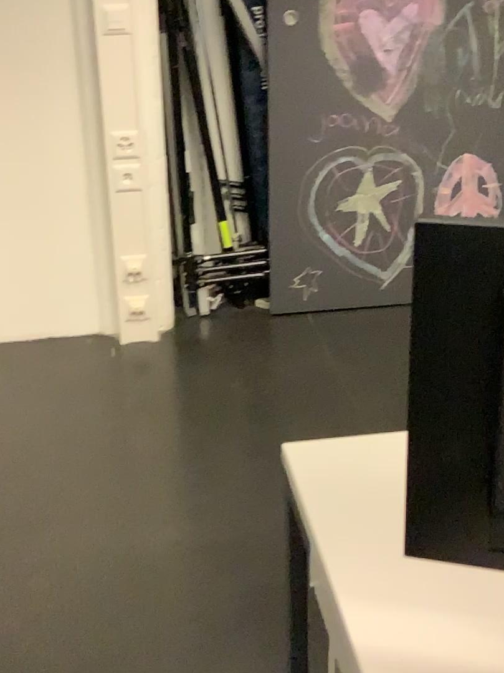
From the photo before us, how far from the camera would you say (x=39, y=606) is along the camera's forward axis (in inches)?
88.2

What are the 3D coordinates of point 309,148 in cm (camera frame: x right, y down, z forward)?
(20, -64, 337)

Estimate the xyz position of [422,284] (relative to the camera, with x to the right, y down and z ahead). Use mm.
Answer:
(153, -47, 888)

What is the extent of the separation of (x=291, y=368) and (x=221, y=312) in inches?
19.4

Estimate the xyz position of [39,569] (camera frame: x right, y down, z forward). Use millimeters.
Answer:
(-494, 538, 2355)

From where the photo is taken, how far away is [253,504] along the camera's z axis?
8.46ft

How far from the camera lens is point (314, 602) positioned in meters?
1.27

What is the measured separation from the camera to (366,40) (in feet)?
10.6

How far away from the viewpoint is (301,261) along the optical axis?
3559mm

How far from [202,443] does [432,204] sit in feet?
4.05

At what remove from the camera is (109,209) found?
10.6ft

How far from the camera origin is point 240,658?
6.84 feet

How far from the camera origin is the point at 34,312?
344cm

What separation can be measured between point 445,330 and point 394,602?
40 centimetres

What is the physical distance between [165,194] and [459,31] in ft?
3.78

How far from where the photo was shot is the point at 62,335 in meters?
3.48
